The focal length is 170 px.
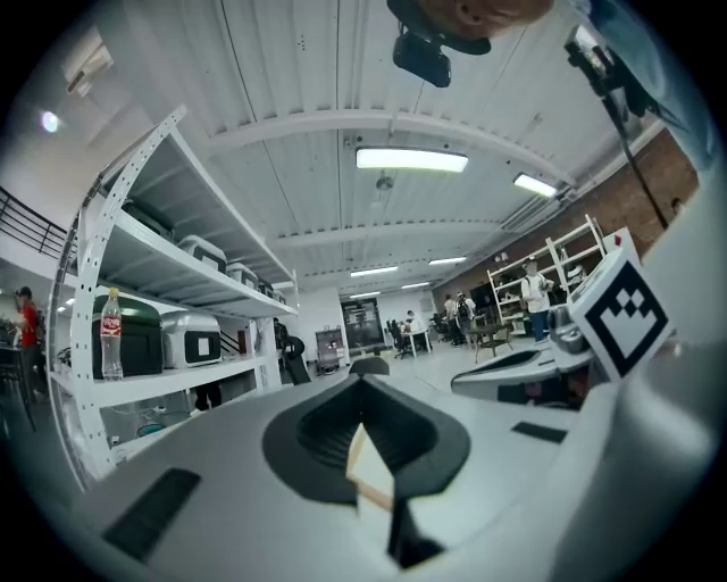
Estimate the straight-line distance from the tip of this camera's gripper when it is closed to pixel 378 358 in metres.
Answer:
1.72

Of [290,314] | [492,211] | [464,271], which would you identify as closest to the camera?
[290,314]

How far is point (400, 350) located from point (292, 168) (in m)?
4.97

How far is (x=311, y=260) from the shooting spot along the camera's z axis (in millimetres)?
3861

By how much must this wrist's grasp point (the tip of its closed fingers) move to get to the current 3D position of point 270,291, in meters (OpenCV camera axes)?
(-0.861, -0.053, 1.394)

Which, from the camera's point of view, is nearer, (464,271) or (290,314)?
(290,314)

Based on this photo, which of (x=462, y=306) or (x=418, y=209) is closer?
(x=418, y=209)

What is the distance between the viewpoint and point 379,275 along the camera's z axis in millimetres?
4988

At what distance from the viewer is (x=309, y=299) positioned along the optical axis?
17.619ft

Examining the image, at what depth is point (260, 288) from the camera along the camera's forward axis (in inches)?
52.51

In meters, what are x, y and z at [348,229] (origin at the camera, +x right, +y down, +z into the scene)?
(-0.237, -1.106, 2.918)

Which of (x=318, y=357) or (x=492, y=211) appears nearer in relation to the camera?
(x=492, y=211)

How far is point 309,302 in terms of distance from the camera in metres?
5.36

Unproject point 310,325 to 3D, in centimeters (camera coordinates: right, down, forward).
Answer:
(-159.6, 107.5, 519.6)

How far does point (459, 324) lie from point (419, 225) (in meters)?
2.95

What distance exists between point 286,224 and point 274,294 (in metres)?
1.45

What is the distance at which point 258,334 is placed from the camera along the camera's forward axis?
187.5cm

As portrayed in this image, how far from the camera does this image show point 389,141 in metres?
1.32

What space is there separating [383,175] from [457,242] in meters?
3.37

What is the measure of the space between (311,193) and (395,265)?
9.198 feet

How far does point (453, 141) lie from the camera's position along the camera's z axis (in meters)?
1.43

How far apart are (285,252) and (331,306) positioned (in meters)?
2.59

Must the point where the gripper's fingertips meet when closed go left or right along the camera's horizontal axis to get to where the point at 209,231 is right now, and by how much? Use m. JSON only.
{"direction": "left", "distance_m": 0.996}

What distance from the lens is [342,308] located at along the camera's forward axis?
5.33m

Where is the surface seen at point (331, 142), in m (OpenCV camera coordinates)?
(-0.302, -1.480, 1.372)

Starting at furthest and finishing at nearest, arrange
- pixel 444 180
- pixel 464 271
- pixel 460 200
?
pixel 464 271 → pixel 460 200 → pixel 444 180

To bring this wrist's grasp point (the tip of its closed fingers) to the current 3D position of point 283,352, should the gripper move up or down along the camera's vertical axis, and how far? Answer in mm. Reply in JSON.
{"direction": "down", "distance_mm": 428}
